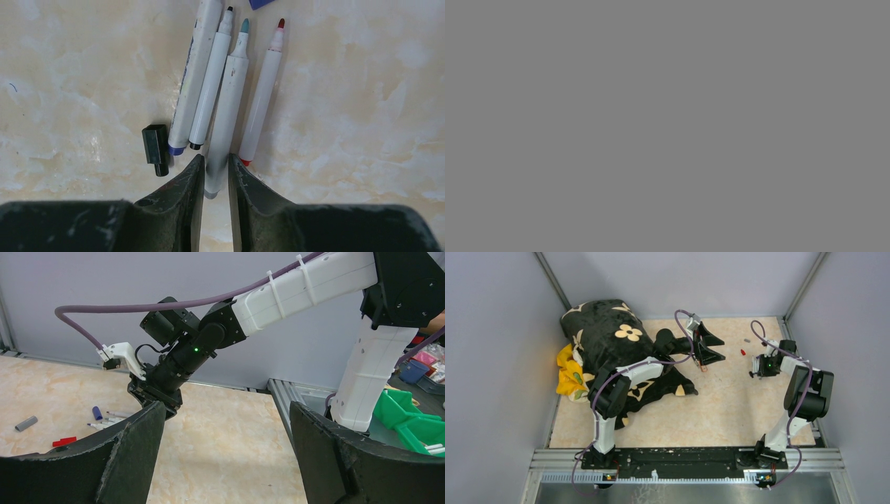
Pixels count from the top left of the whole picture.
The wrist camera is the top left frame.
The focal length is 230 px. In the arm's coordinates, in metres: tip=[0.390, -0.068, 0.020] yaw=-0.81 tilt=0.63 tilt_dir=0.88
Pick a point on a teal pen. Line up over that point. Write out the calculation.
Teal pen: at (229, 105)
Where the gripper would land: (216, 158)
Error right in the image ≈ 0.008 m
Error up in the image ≈ 0.036 m
Image right, in the arm's axes = (cos(yaw), sin(yaw)) = (cos(-0.81), sin(-0.81)) = (0.689, -0.724)
Image up, in the arm's axes = (-sin(yaw), cos(yaw)) = (0.724, 0.689)
Move = error right × image right + error up × image up = 0.008 × (0.689, -0.724) + 0.036 × (0.724, 0.689) = (0.032, 0.019) m
Target = tip + move = (0.390, -0.068) + (0.032, 0.019) = (0.422, -0.049) m
Distance to move = √(0.032² + 0.019²) = 0.037 m
Lined up before the move (within 0.02 m)? 0.037 ≥ 0.02, so no
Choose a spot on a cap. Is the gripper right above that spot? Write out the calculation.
Cap: at (155, 148)
Where the gripper would land: (216, 158)
Error right in the image ≈ -0.038 m
Error up in the image ≈ 0.008 m
Image right, in the arm's axes = (cos(yaw), sin(yaw)) = (cos(-0.81), sin(-0.81)) = (0.689, -0.724)
Image up, in the arm's axes = (-sin(yaw), cos(yaw)) = (0.724, 0.689)
Move = error right × image right + error up × image up = -0.038 × (0.689, -0.724) + 0.008 × (0.724, 0.689) = (-0.020, 0.033) m
Target = tip + move = (0.390, -0.068) + (-0.020, 0.033) = (0.370, -0.035) m
Distance to move = √((-0.020)² + 0.033²) = 0.039 m
Lined up (within 0.02 m)? 0.039 ≥ 0.02, so no
